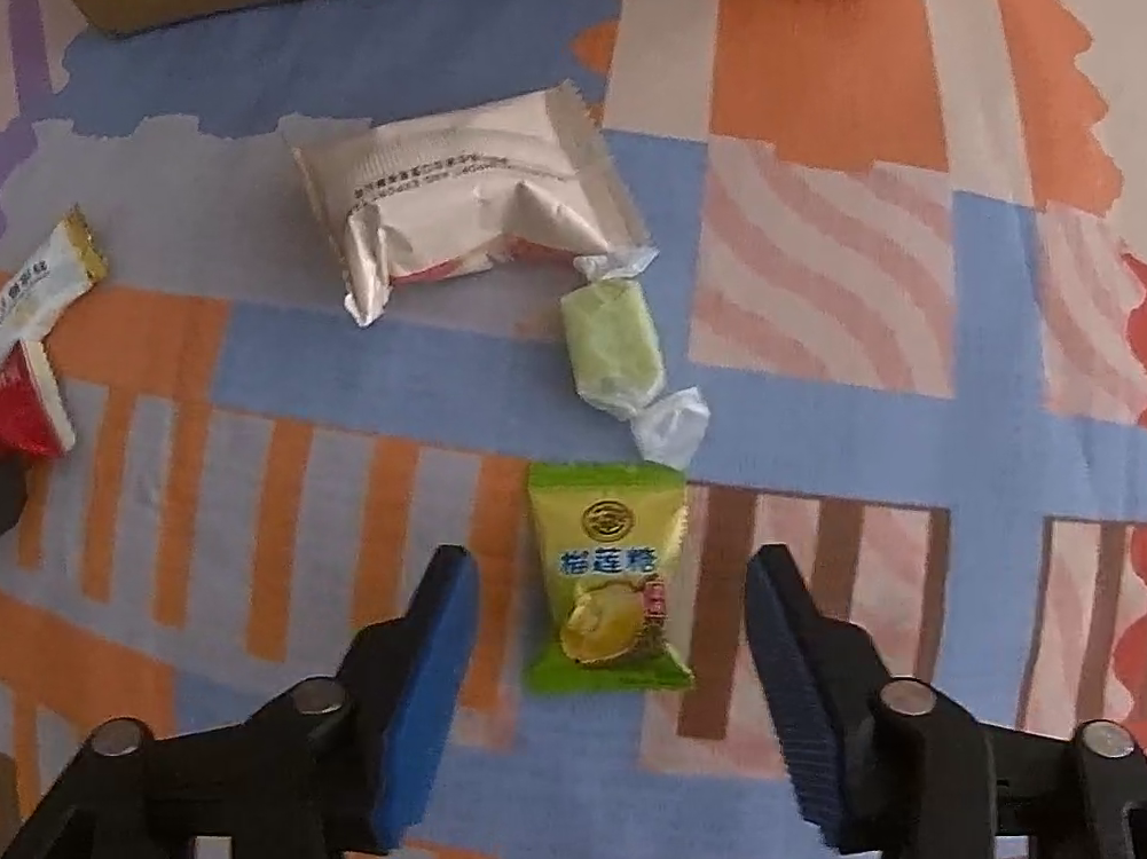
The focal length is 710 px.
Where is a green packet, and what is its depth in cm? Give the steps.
Location: (610, 526)
Endpoints: (607, 465), (609, 691)
Size in pixels = sqrt((609 - 607)^2 + (691 - 465)^2) = 226 px
Physical size: about 4.4 cm
Depth = focal length * physical size / size in pixels = 710 * 4.4 / 226 = 13.8 cm
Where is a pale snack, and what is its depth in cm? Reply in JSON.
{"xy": [488, 184], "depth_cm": 12.7}
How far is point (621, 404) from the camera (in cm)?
13.7
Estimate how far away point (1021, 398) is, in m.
0.146
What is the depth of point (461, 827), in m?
0.123
